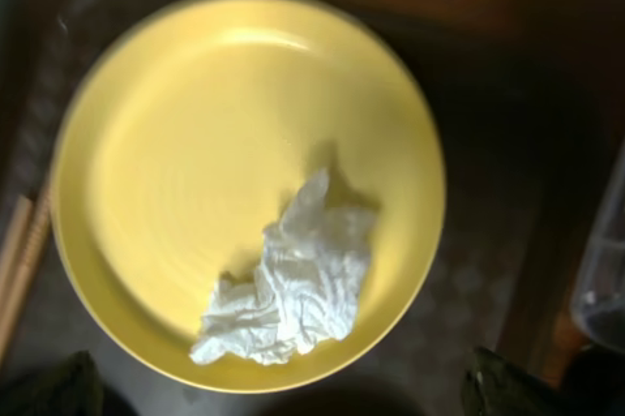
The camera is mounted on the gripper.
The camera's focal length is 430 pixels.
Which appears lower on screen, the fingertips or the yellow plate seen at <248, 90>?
the fingertips
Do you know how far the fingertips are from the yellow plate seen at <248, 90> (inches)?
6.1
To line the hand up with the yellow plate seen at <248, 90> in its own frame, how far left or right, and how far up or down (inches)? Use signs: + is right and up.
[-0.5, 1.9]
